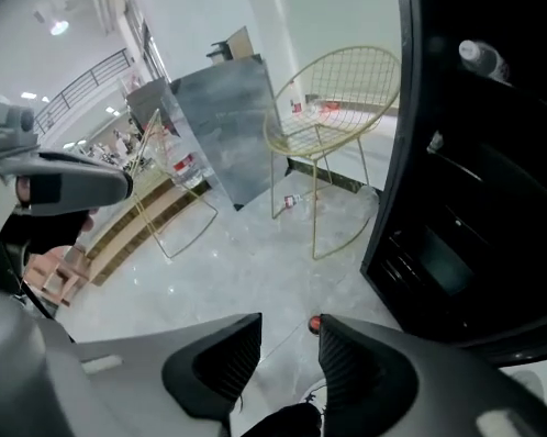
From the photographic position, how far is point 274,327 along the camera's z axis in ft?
1.851

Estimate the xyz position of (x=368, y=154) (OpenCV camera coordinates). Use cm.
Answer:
(44.3, -31.4, 70.6)

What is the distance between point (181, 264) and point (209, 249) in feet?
0.679

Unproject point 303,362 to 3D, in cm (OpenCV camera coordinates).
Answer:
(9.6, 49.4, 44.8)

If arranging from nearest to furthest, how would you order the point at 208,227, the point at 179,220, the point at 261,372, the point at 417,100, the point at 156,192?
the point at 417,100 < the point at 261,372 < the point at 208,227 < the point at 179,220 < the point at 156,192

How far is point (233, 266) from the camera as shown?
0.828m

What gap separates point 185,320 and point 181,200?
1014mm

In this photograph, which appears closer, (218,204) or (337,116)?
(337,116)

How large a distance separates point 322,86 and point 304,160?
49.7cm

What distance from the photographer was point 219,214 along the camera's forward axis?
1.173 m

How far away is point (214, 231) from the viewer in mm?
1063

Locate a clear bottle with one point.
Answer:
[482,57]

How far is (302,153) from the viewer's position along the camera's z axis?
47.6 centimetres

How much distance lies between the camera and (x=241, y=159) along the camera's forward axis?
0.989 m

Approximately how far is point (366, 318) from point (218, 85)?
3.974 feet

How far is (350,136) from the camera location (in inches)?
15.39

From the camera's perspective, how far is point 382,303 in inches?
19.82

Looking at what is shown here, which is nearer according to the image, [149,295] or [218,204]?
[149,295]
